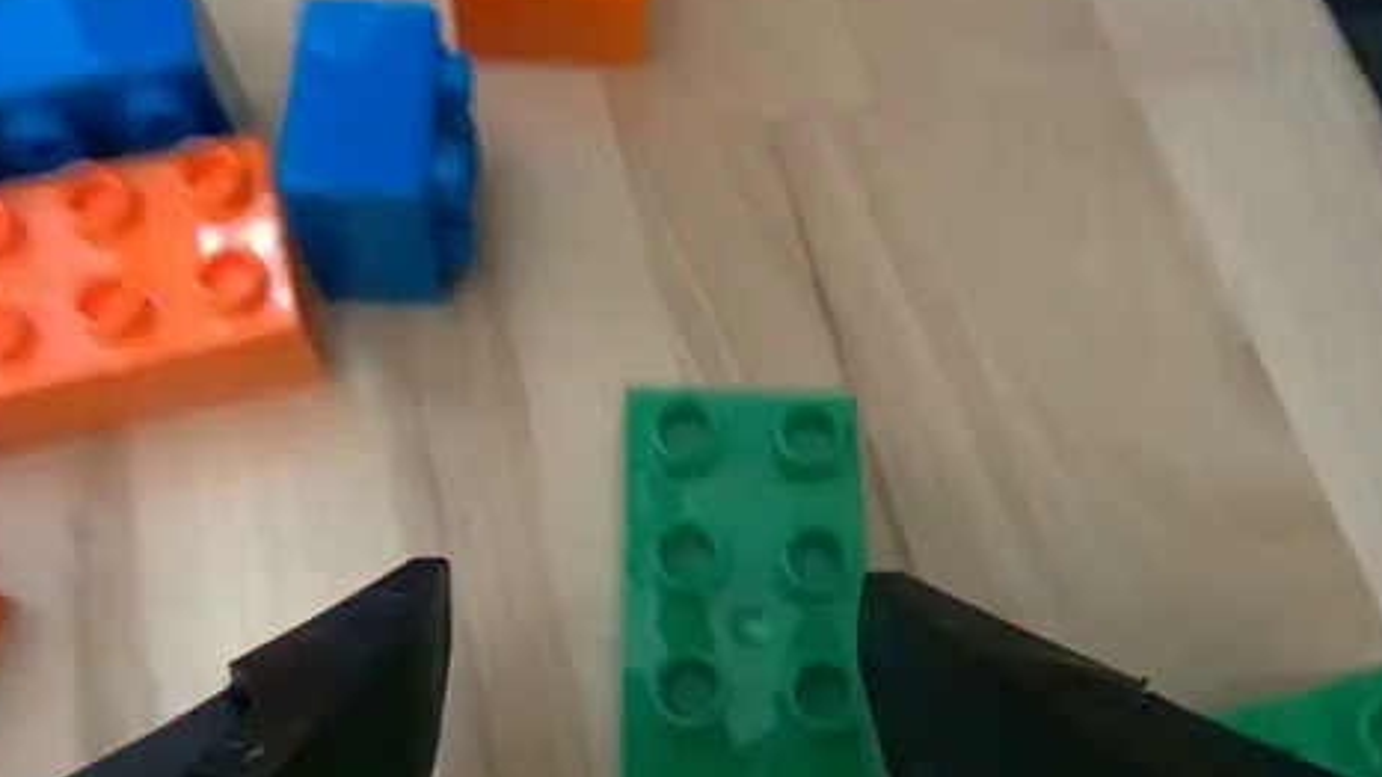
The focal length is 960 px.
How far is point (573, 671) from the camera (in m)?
0.134
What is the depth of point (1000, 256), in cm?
15.8
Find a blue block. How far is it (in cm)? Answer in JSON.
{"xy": [378, 155], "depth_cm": 12.4}
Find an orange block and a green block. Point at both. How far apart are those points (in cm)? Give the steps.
Orange block: pixel (69, 303), depth ≈ 12.6 cm
Green block: pixel (745, 742), depth ≈ 11.2 cm
Difference in the image plane ≈ 10.2 cm
Depth difference = 12.6 − 11.2 = 1.4 cm
Straight-line distance = √(difference in the image plane² + depth difference²) = √(10.2² + 1.4²) = 10.3 cm
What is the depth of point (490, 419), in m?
0.146
